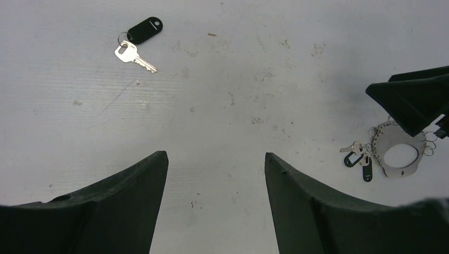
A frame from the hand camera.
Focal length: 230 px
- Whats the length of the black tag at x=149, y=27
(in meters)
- 0.048 meters.
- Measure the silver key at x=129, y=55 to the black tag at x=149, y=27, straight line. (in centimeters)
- 4.4 centimeters.
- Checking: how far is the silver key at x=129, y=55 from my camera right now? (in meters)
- 0.284 meters.
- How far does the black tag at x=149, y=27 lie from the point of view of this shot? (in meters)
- 0.289 meters.
